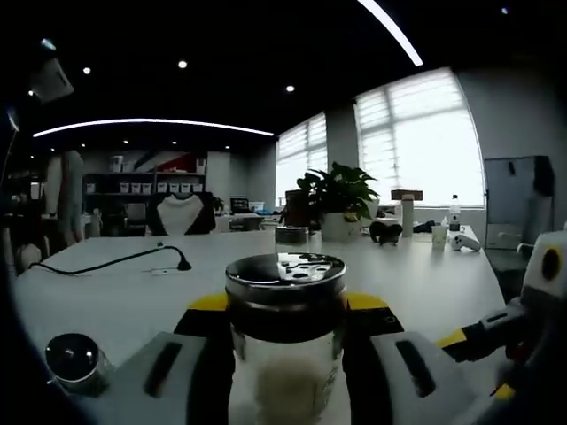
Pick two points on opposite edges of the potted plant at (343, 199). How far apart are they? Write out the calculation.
Actual size ≈ 31.7 cm
Edges: (309, 212), (371, 189)
Apparent size = √((371 − 309)² + (212 − 189)²) = 66 px
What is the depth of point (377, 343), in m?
0.050
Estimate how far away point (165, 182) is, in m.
3.951
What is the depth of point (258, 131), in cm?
366.7
